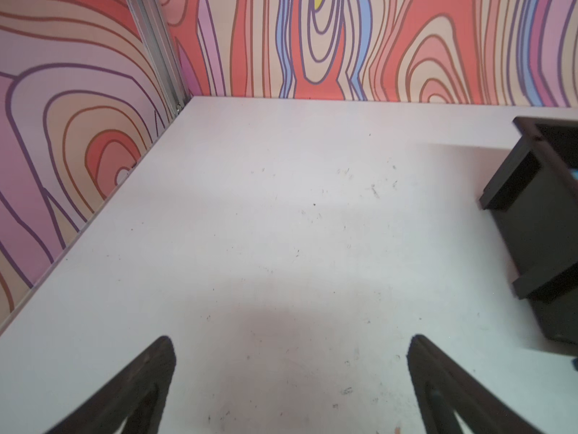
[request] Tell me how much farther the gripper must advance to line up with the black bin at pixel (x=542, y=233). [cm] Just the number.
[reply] 9.3
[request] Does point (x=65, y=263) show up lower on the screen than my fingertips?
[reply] no
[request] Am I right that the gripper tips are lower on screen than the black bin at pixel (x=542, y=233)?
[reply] yes
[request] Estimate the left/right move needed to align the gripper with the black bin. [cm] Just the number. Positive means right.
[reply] 18.9
